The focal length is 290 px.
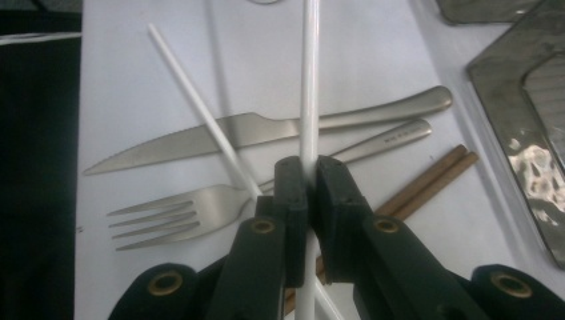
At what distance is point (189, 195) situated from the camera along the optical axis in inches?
6.08

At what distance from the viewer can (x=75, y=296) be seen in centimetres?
13.4

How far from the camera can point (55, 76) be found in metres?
0.21

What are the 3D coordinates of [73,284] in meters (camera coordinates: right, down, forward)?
(-0.099, 0.059, 0.137)

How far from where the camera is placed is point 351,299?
151 mm

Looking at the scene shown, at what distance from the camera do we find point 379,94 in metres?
0.20

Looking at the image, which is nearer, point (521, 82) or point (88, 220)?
point (88, 220)

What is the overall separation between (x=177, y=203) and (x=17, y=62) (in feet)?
0.58

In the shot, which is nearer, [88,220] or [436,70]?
[88,220]

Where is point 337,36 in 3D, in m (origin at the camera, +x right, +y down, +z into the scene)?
(0.040, -0.089, 0.208)

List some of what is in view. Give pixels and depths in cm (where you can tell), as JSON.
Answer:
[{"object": "white chopstick", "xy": [308, 80]}, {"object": "fork", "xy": [200, 214], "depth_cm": 15.2}, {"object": "knife", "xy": [267, 134], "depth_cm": 17.2}]

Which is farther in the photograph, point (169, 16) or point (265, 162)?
point (169, 16)

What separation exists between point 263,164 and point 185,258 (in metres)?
0.06

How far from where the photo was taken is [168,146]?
163 mm

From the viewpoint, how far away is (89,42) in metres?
0.18

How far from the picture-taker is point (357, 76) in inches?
7.85

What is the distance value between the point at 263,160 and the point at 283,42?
0.09 metres

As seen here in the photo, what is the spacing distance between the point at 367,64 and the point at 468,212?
11.7 centimetres
